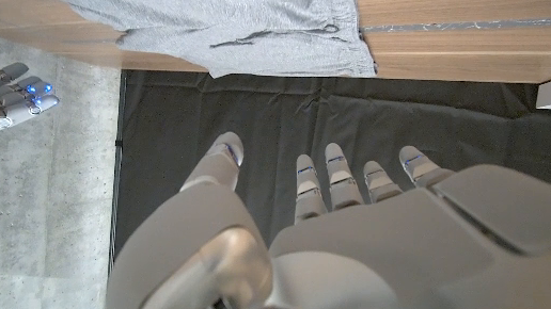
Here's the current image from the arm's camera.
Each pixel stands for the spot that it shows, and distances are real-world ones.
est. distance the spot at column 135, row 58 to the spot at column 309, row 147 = 22.6 inches
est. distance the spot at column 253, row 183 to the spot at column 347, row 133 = 11.6 inches
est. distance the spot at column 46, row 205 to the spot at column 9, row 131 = 9.9 inches
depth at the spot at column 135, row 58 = 27.9 inches
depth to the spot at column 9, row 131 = 28.8 inches
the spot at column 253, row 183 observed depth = 27.4 inches
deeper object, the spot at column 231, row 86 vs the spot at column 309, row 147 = the spot at column 231, row 86
